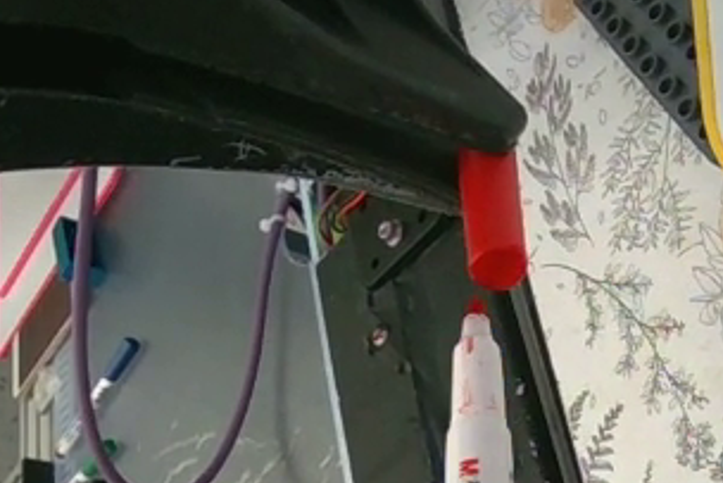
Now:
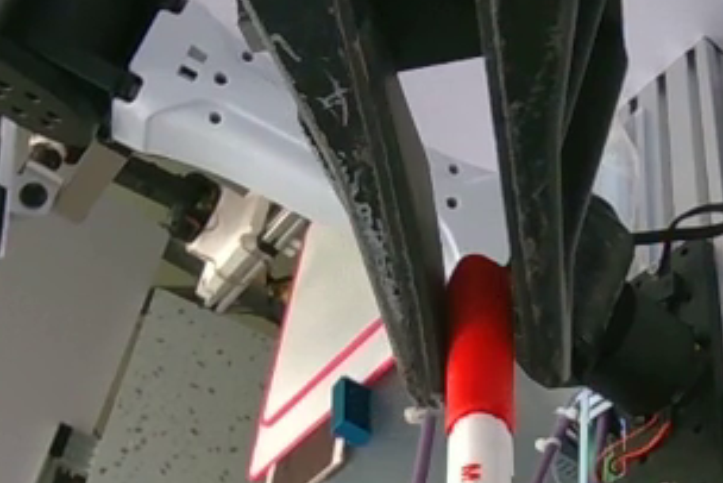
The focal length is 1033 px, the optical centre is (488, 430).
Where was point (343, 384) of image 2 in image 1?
[62, 226]
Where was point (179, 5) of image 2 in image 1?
out of view
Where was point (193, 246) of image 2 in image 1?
out of view
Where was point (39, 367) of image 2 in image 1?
out of view
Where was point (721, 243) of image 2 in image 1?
out of view
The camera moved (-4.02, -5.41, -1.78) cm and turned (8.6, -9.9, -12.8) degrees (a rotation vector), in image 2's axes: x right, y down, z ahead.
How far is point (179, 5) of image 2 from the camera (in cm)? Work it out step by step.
Match in image 1: out of view, so can't triangulate
Estimated depth ≈ 46.3 cm
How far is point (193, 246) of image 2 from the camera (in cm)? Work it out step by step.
Match in image 1: out of view, so can't triangulate
Estimated depth ≈ 151.1 cm
